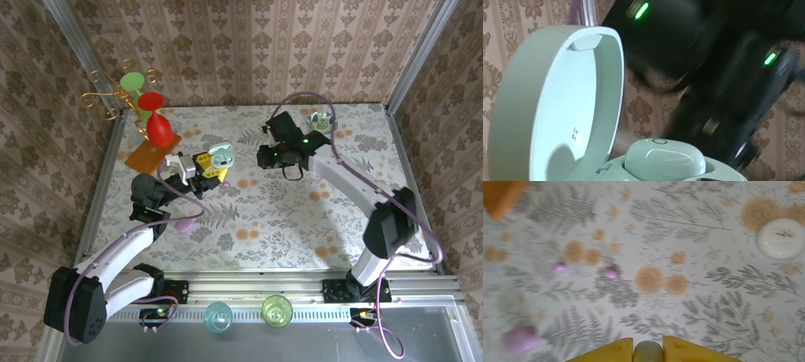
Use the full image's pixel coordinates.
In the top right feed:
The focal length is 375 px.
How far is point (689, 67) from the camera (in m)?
0.220
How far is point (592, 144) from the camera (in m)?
0.108
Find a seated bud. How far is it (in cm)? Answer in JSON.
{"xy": [663, 160], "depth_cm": 9.4}
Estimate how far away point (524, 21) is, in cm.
75.0
